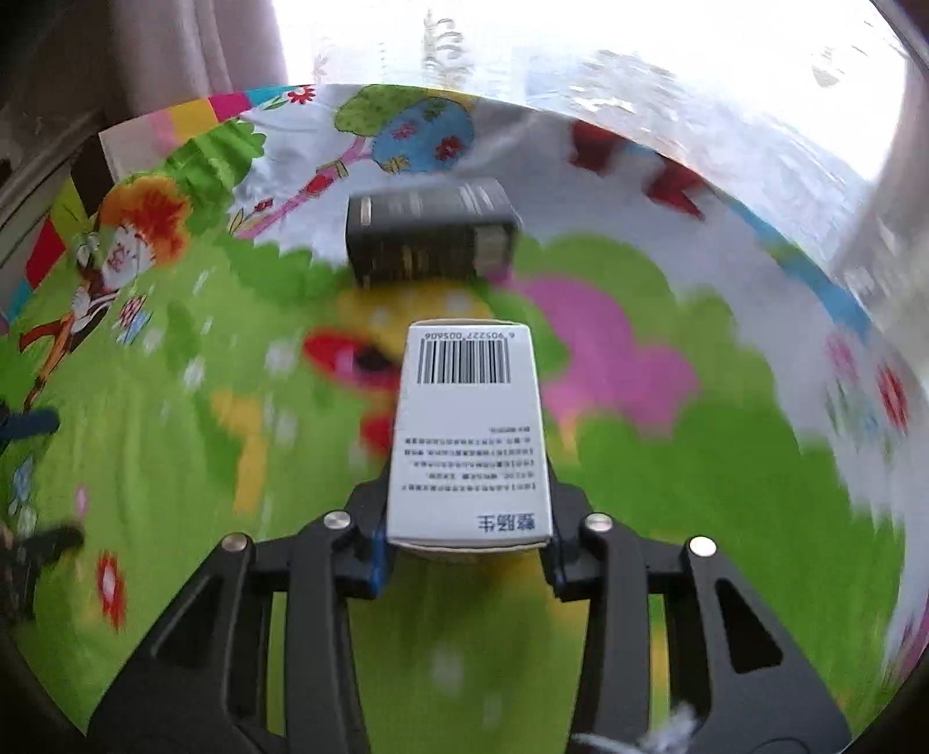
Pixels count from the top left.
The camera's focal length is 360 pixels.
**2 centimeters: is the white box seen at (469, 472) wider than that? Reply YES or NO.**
YES.

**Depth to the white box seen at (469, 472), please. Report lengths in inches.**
3.3 inches.

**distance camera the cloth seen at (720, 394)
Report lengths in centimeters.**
13.2 centimeters.

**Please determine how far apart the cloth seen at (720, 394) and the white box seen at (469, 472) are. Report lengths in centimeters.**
12.4 centimeters.

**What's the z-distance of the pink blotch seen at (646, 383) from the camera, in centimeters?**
14.3 centimeters.

